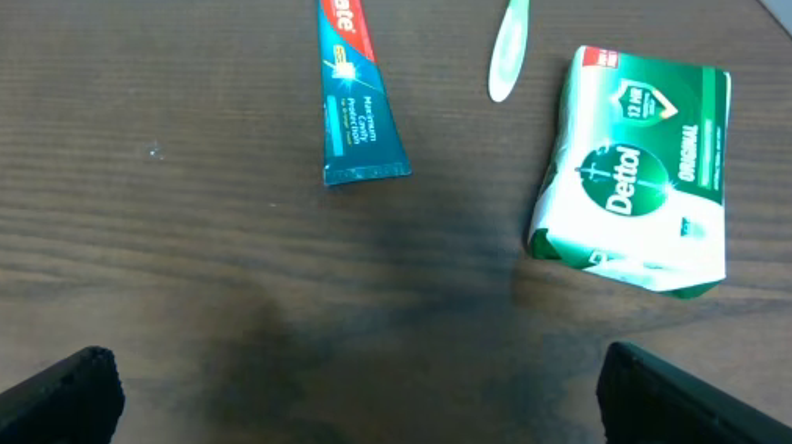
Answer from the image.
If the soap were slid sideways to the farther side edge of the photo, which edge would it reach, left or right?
Left

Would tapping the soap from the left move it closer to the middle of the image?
No

